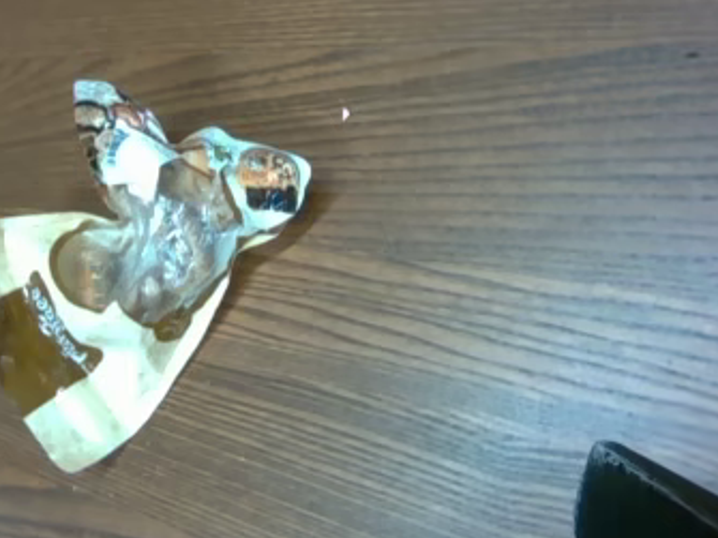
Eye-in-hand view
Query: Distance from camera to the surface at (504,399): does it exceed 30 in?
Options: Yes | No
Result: No
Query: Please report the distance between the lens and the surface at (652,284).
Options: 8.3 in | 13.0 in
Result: 13.0 in
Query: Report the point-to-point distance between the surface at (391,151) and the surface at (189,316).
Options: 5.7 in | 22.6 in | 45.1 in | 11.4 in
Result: 5.7 in
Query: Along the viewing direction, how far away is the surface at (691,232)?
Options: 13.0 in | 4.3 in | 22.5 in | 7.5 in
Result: 13.0 in
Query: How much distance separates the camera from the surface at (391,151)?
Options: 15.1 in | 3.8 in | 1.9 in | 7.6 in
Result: 15.1 in
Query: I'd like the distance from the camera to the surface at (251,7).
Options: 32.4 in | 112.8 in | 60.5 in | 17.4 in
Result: 17.4 in
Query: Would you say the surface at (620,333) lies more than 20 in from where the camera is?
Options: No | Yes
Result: No
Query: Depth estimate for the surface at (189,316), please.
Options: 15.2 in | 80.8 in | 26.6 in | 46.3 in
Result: 15.2 in
